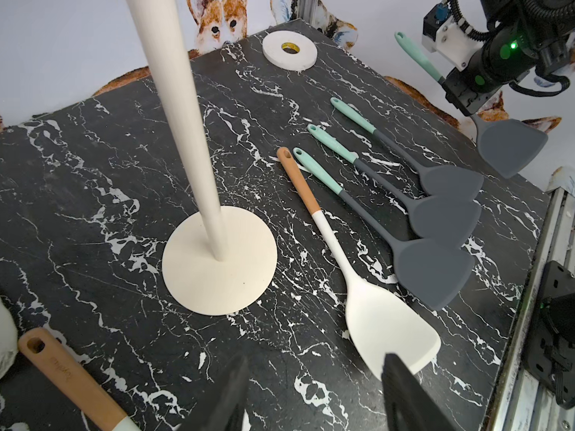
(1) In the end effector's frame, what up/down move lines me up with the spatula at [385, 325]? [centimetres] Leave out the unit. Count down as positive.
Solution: 15.5
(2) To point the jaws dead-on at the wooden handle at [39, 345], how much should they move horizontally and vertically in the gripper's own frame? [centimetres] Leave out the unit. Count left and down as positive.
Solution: 27.3, 12.6
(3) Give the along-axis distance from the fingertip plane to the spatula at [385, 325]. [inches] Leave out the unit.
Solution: 6.4
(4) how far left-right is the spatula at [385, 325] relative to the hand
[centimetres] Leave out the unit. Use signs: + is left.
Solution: -8.2
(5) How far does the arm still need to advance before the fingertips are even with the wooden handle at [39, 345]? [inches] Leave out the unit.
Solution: 4.4
